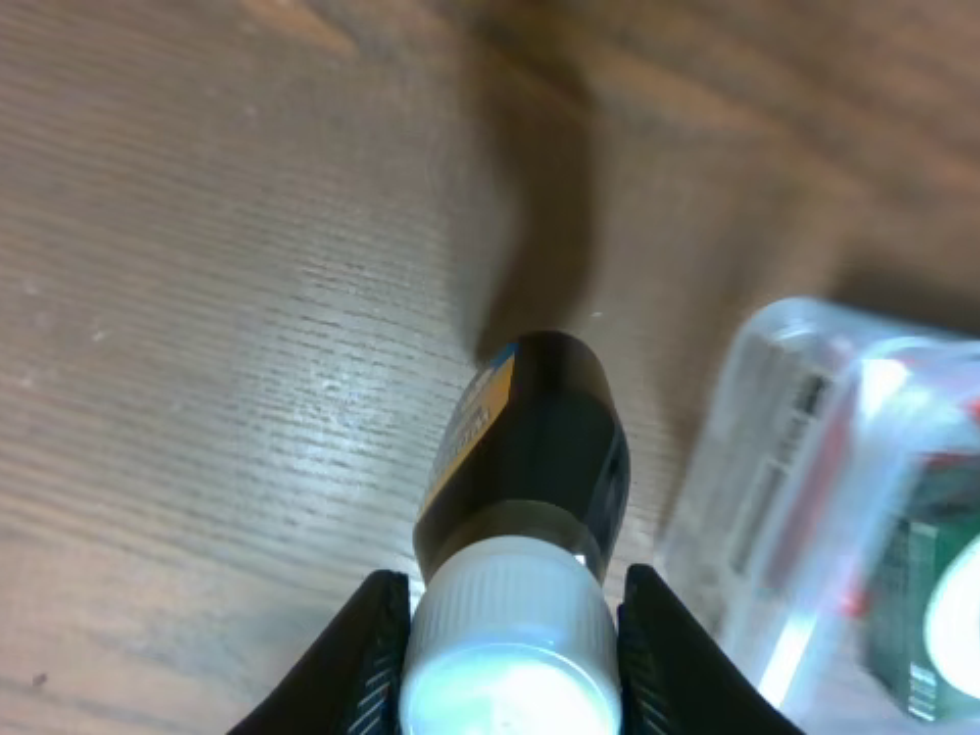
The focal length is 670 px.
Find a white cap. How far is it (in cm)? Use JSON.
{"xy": [511, 662], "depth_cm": 7.1}
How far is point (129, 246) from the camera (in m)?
0.200
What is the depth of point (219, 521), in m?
0.230
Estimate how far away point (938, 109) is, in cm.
19.4
